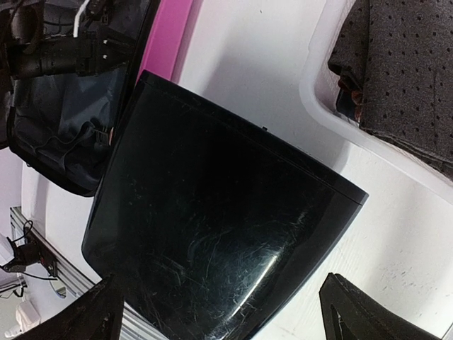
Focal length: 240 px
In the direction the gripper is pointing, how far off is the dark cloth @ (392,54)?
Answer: 0.135 metres
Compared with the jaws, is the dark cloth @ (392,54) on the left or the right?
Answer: right
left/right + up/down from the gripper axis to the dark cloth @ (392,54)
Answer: right: 0.157 metres; up: 0.109 metres
